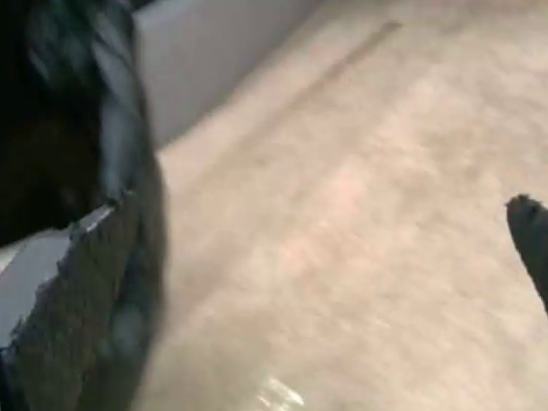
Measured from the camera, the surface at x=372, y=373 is 17.3 in away.
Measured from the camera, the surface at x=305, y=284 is 21.1 in away.
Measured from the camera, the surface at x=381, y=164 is 26.1 in away.
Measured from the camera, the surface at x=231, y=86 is 36.5 in away.
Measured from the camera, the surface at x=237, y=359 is 19.1 in away.
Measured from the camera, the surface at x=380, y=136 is 28.1 in away.
